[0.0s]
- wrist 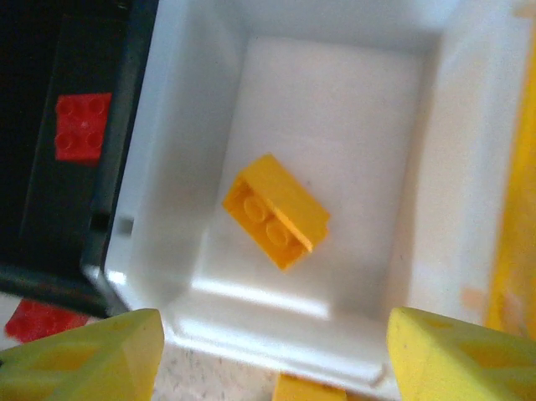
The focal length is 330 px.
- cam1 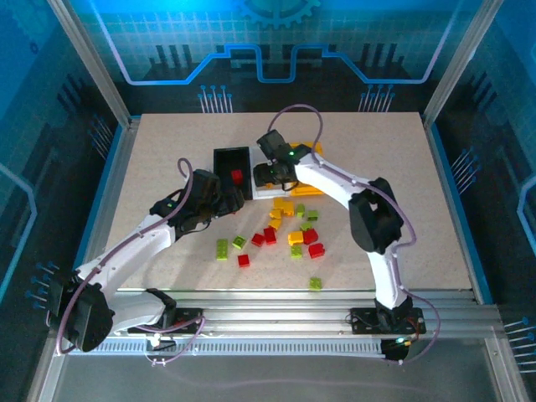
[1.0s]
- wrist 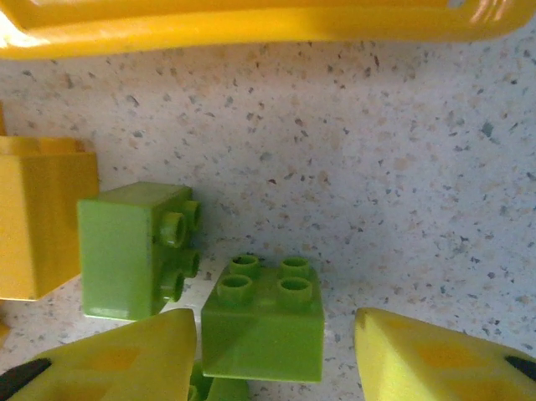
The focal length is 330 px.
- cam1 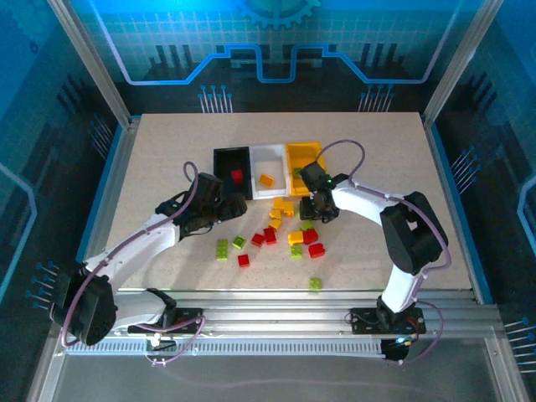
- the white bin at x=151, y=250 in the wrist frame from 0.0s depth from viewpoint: 128 mm
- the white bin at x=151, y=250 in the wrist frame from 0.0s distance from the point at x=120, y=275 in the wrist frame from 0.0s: 17 mm
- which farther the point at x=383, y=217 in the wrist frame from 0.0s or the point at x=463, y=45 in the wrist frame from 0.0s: The point at x=383, y=217 in the wrist frame from 0.0s
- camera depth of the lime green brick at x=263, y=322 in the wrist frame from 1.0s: 82 mm
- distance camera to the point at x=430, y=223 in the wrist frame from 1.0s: 105 mm
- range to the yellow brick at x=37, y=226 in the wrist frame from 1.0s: 85 mm
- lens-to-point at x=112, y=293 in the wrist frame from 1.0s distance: 83 mm
